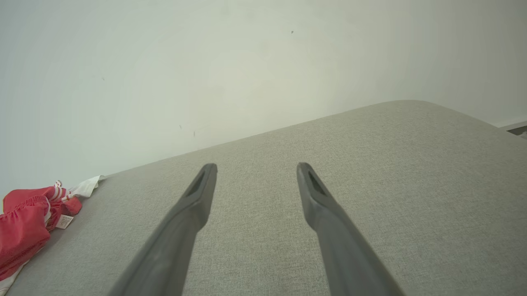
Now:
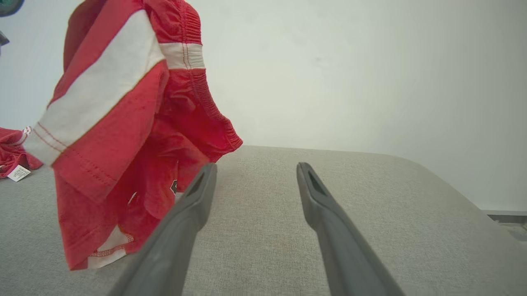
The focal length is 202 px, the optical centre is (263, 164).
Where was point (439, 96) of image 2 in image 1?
[424, 25]
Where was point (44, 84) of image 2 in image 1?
[57, 140]
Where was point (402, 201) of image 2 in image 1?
[409, 140]
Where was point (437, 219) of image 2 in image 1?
[447, 147]
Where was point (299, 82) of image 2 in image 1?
[281, 60]
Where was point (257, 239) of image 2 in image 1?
[279, 212]
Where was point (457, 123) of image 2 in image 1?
[451, 47]
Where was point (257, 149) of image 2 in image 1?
[259, 136]
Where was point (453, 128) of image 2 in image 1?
[449, 53]
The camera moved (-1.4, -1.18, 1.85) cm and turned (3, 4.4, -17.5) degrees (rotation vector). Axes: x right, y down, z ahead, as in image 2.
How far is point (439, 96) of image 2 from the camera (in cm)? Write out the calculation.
Same point in image 1: (424, 25)
Lens distortion: too large to triangulate
Depth ≈ 51.5 cm
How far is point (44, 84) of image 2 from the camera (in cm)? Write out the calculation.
Same point in image 1: (57, 140)
Lens distortion: too large to triangulate
Depth ≈ 58.1 cm
